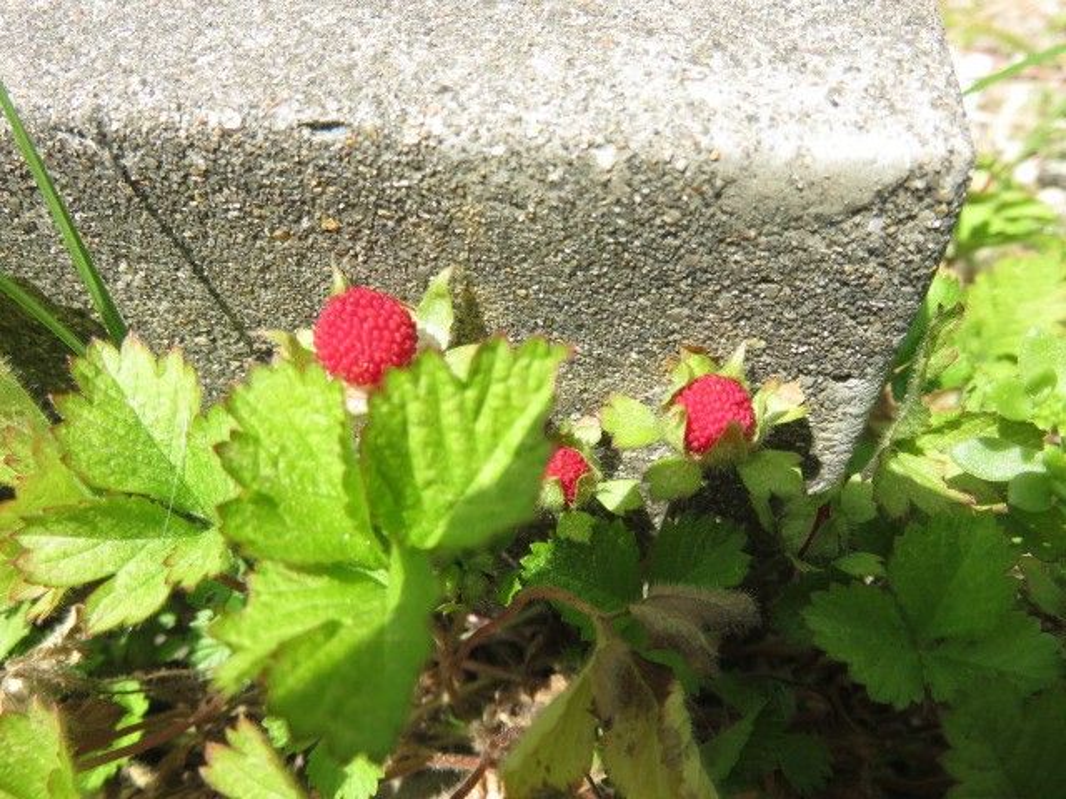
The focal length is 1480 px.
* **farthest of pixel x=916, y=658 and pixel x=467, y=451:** Pixel x=916, y=658
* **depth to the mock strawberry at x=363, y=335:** 17.2 cm
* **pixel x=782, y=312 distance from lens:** 17.9 cm
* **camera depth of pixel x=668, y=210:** 16.9 cm
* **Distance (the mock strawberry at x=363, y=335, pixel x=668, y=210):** 3.8 cm
